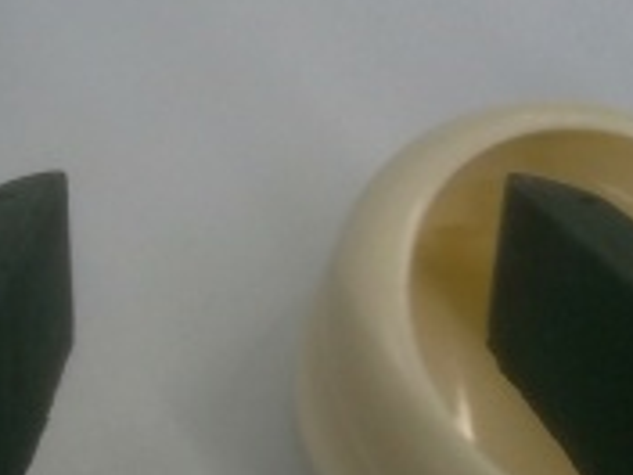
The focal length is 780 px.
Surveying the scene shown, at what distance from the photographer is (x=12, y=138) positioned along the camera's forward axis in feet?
0.866

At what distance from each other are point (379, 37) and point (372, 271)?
0.161m

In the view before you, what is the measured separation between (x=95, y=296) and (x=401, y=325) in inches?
5.05

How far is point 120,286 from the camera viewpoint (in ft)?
0.828

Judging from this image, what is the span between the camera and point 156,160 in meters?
0.269

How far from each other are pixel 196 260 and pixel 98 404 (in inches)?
2.17

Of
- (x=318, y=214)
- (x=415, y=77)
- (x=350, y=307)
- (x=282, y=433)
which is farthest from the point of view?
(x=415, y=77)

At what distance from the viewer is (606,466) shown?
8.5 centimetres

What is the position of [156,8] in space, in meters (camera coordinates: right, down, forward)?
(-0.061, -0.088, 0.290)

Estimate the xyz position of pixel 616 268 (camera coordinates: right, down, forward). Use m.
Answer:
(0.030, 0.003, 0.083)

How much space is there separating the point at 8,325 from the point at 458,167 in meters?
0.117

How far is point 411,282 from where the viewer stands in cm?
16.1

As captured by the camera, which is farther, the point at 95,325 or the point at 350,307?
the point at 95,325

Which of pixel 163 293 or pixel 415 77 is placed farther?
pixel 415 77

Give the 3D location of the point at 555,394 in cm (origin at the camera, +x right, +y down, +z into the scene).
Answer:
(2.6, 1.7, 9.4)

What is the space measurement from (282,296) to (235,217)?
31 millimetres

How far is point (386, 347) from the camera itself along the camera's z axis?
155 millimetres

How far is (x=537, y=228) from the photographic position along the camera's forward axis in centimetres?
9.7

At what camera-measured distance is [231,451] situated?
241mm

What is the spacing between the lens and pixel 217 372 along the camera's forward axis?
0.813 feet

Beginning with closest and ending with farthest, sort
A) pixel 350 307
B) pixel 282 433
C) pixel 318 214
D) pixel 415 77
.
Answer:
pixel 350 307, pixel 282 433, pixel 318 214, pixel 415 77

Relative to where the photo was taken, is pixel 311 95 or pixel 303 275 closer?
pixel 303 275

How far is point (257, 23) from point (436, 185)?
0.501 feet
